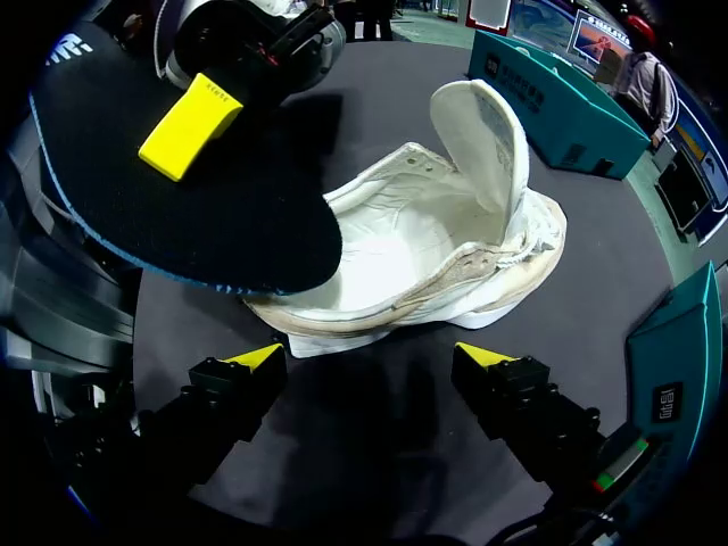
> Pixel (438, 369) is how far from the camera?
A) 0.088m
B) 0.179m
B)
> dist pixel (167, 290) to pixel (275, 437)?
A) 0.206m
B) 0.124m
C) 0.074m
A)
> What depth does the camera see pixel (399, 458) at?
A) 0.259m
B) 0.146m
B)
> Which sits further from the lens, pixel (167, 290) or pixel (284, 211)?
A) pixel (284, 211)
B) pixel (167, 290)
B)
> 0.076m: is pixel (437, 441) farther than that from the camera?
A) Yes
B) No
A)
